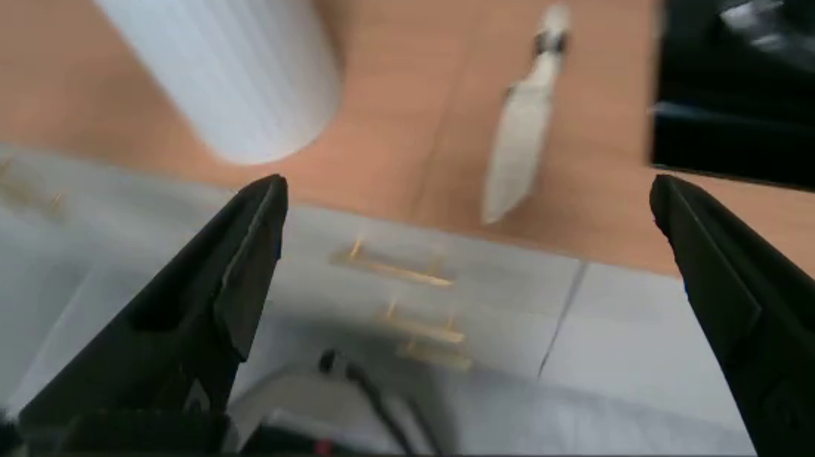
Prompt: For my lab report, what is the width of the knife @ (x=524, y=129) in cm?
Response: 4.7

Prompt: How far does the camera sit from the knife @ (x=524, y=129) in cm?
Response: 46.1

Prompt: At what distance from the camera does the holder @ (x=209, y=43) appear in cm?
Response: 34.3

